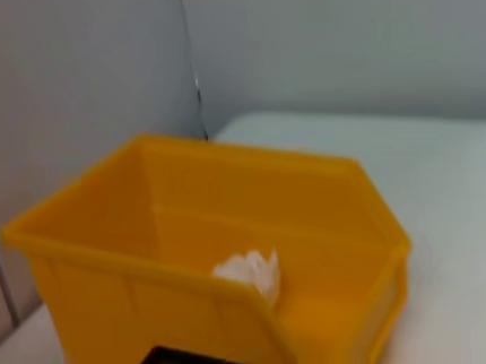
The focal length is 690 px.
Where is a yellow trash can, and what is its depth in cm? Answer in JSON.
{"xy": [321, 219], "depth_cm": 46.8}
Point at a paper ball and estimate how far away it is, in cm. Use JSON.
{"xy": [252, 270], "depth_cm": 48.2}
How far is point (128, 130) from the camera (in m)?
0.69
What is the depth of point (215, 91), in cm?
84.8
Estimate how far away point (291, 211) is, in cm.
47.6
